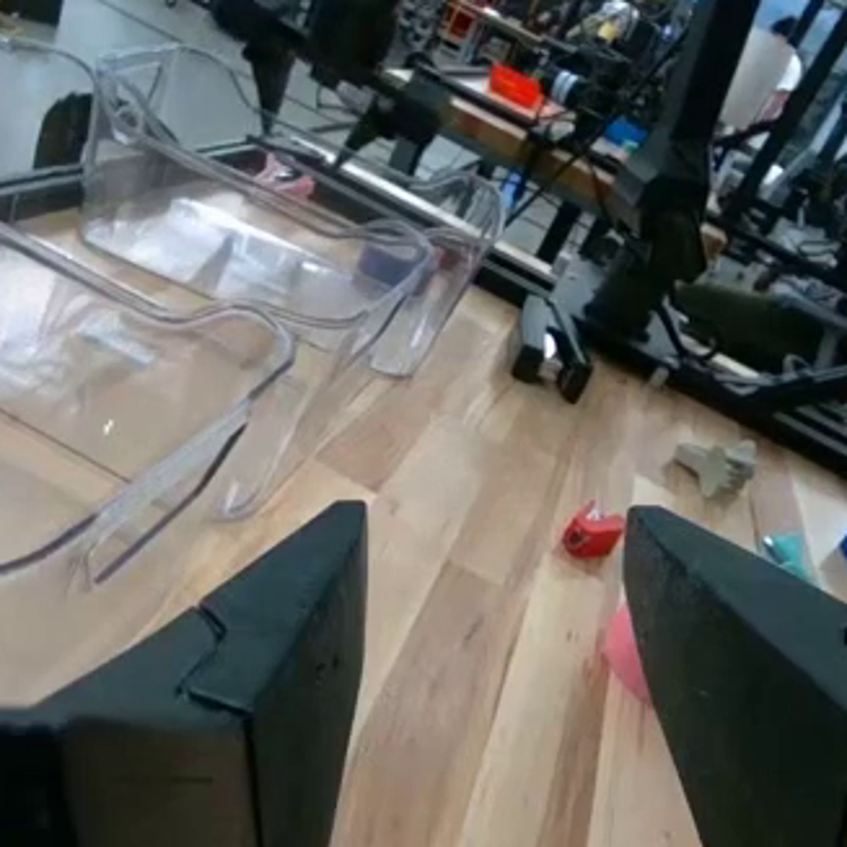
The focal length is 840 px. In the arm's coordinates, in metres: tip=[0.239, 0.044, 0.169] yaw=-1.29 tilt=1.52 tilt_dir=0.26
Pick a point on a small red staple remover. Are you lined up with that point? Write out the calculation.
Small red staple remover: at (594, 529)
Going straight down, the gripper lands: below the picture
Offset right in the picture ≈ 0.143 m
Offset up in the picture ≈ 0.296 m
Picture right, in the arm's axes = (cos(yaw), sin(yaw)) = (cos(-1.29), sin(-1.29)) = (0.277, -0.961)
Picture up, in the arm's axes = (-sin(yaw), cos(yaw)) = (0.961, 0.277)
Move = offset right × picture right + offset up × picture up = 0.143 × (0.277, -0.961) + 0.296 × (0.961, 0.277) = (0.324, -0.055) m
Goal = tip + move = (0.239, 0.044) + (0.324, -0.055) = (0.563, -0.011) m
Distance to move = √(0.324² + (-0.055)²) = 0.329 m
Lined up (within 0.02 m)? 0.329 ≥ 0.02, so no
